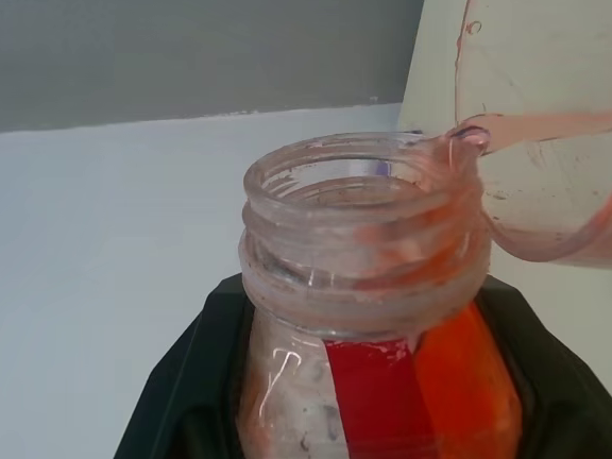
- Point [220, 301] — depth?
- 0.07m.
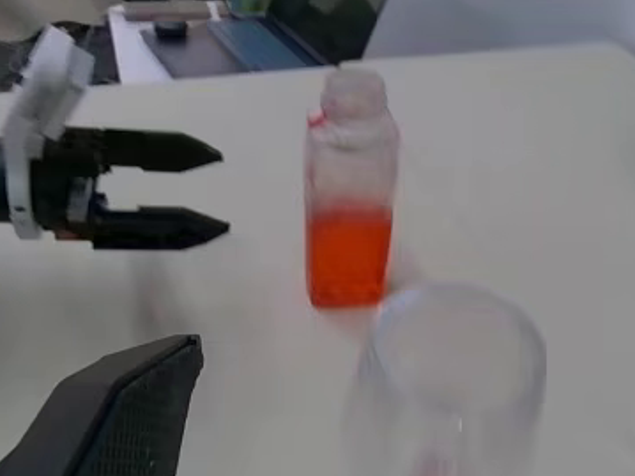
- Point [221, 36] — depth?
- 1.21m.
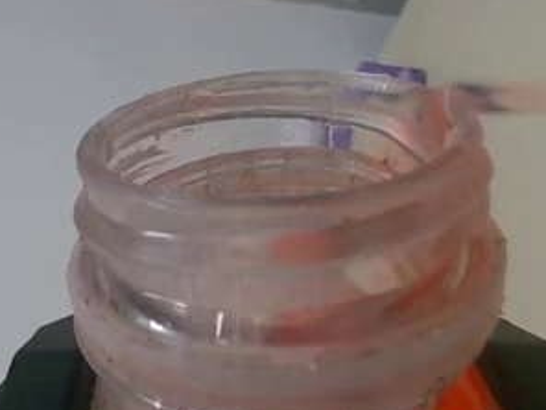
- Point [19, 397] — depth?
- 0.07m.
